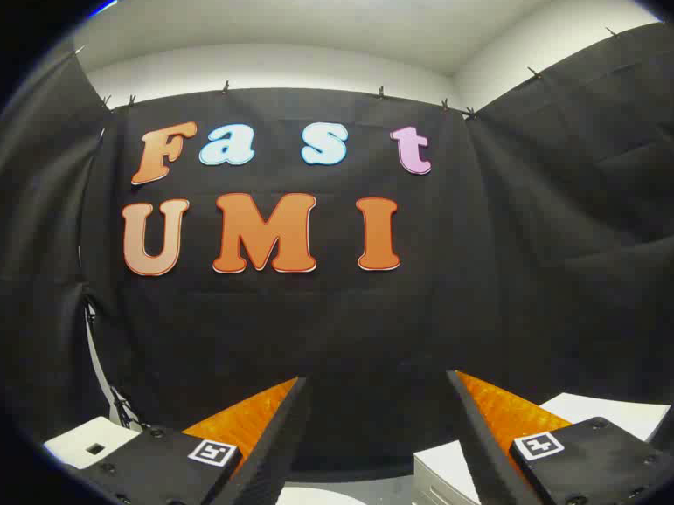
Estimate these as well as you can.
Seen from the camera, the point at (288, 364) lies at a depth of 40.9 in.
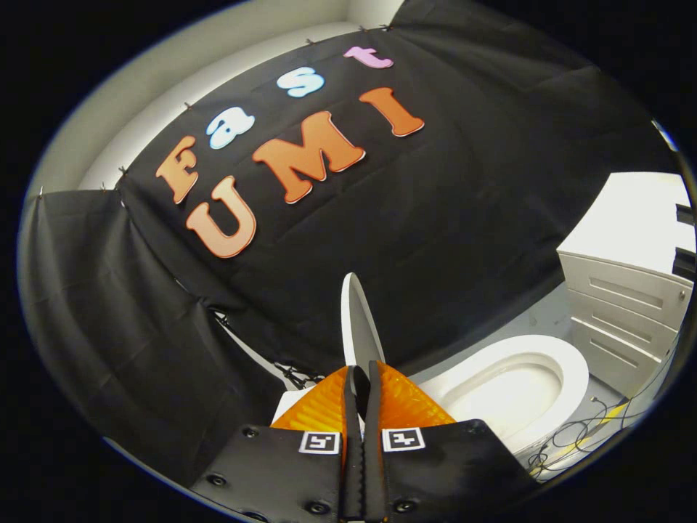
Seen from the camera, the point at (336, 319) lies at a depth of 44.6 in.
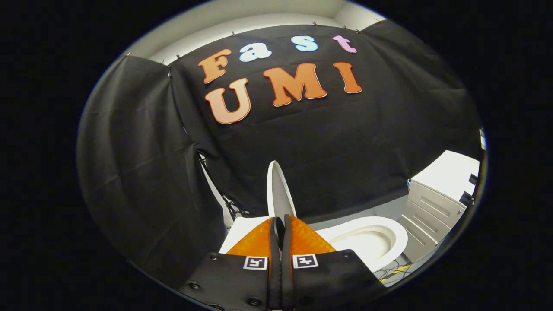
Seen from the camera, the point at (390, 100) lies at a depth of 34.1 in.
